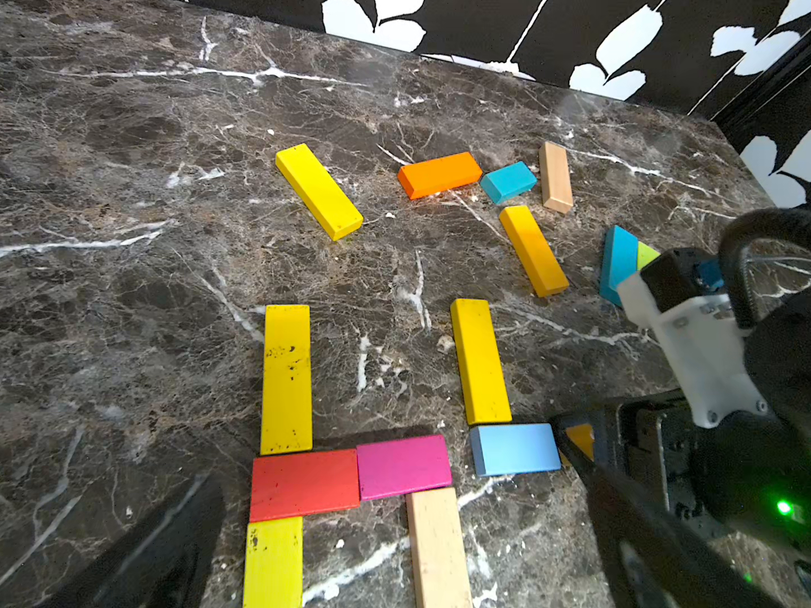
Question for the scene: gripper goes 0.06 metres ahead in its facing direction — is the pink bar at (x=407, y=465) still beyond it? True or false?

True.

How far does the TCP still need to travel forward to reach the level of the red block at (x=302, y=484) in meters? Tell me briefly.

The red block at (x=302, y=484): 0.080 metres.

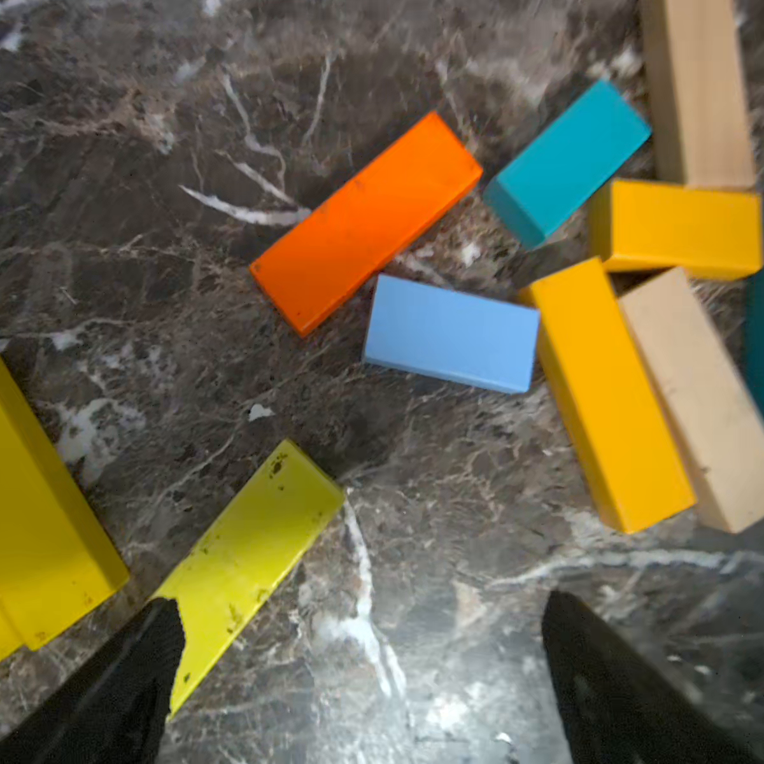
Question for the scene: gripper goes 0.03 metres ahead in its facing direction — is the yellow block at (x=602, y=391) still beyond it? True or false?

True.

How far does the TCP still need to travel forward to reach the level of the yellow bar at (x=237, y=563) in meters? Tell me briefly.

The yellow bar at (x=237, y=563): 0.036 metres.

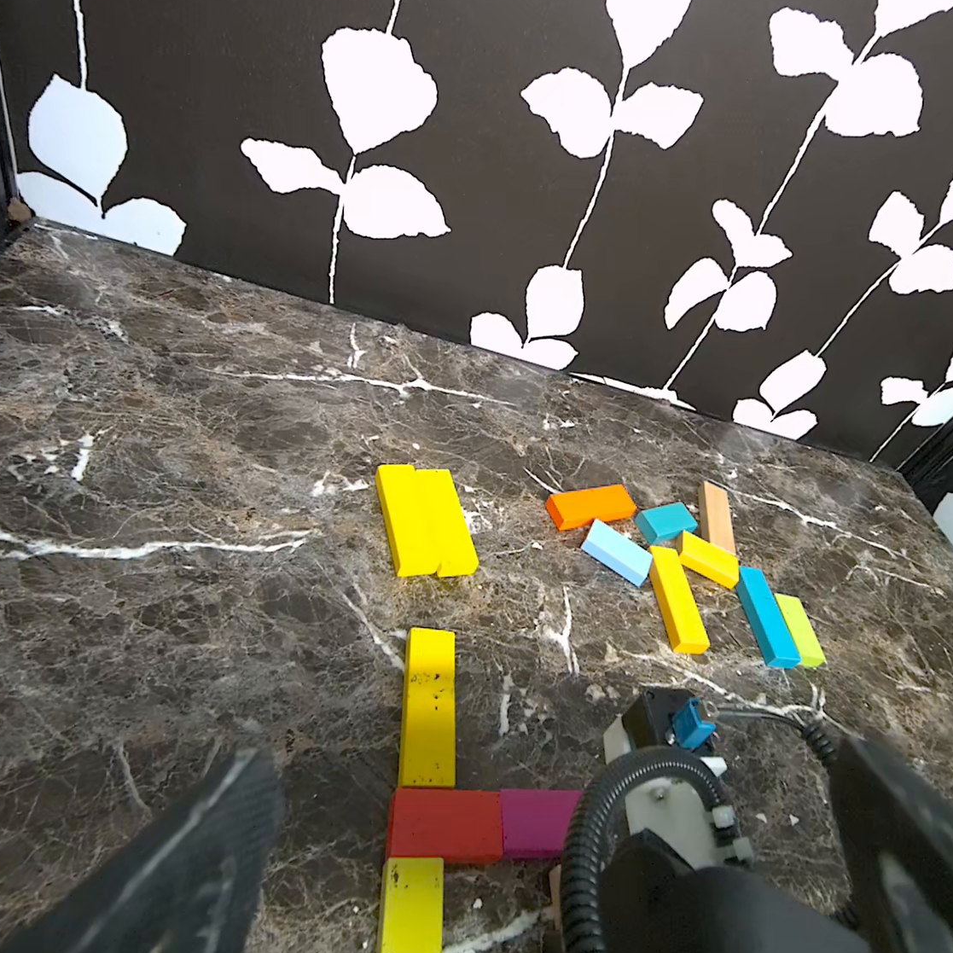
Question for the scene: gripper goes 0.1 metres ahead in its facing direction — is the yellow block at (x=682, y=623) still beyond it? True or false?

True.

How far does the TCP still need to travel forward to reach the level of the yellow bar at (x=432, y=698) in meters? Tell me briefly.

The yellow bar at (x=432, y=698): 0.184 metres.

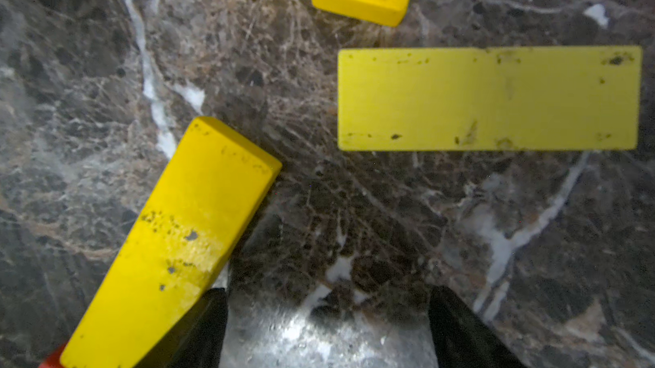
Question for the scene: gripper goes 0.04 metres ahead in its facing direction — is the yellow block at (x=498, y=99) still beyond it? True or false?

False.

